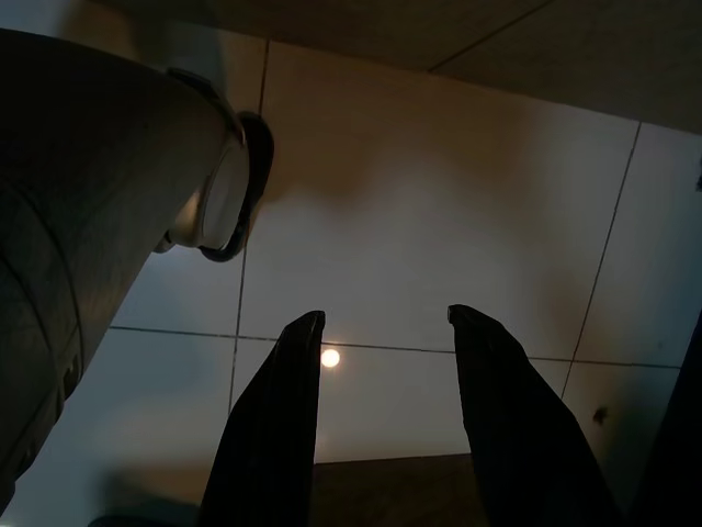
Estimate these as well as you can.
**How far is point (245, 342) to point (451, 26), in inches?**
18.3 in

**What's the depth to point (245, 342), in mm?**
624 mm

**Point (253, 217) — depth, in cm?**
58.0 cm

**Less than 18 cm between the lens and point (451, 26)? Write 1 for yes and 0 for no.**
0

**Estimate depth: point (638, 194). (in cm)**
66.9 cm

